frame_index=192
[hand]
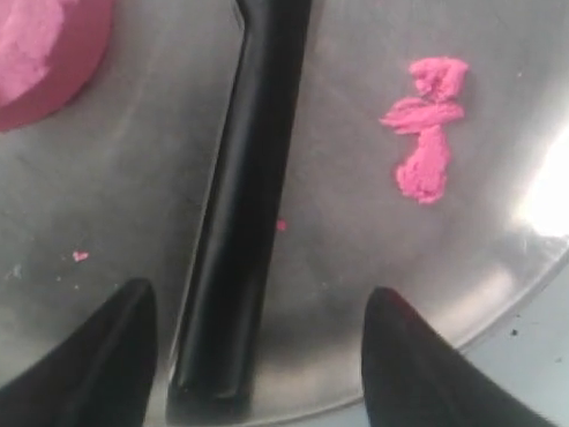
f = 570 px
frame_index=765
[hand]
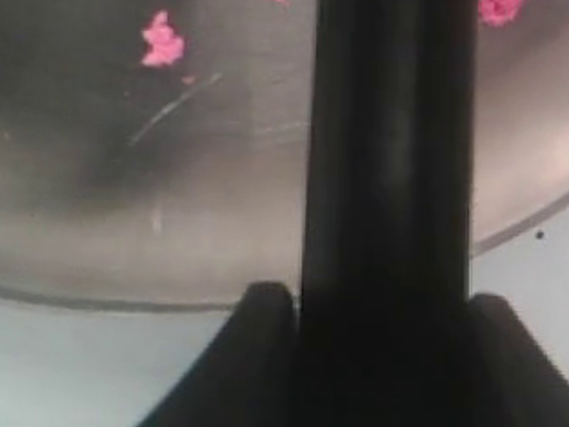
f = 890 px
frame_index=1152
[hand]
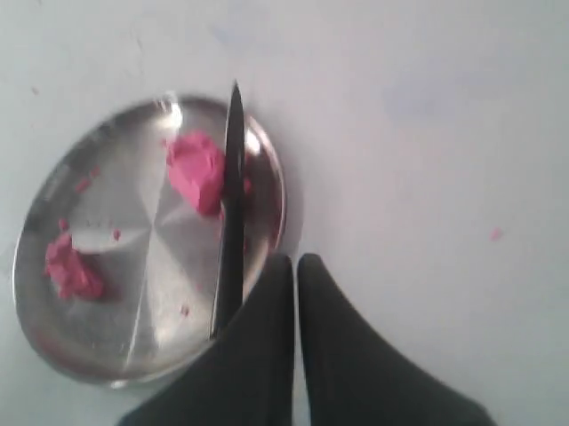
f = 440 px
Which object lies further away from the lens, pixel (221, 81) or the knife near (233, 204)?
pixel (221, 81)
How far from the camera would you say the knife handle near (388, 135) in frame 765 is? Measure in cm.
Estimated at 10.8 centimeters.
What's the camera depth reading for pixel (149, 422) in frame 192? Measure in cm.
15.3 centimeters from the camera.
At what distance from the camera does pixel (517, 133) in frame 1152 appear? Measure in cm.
It's about 38.9 centimeters away.
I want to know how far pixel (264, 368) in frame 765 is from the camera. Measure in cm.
About 9.8 centimeters from the camera.
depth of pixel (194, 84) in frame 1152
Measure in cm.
Estimated at 51.1 centimeters.
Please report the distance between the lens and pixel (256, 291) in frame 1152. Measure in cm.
Close to 9.8 centimeters.
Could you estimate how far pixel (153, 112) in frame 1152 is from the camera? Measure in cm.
Maybe 49.5 centimeters.
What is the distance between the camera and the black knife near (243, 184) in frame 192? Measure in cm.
14.9 centimeters from the camera.
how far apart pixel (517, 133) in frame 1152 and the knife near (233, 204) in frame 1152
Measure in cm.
Around 26.1 centimeters.
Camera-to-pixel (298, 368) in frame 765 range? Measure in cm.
Somewhere near 11.4 centimeters.
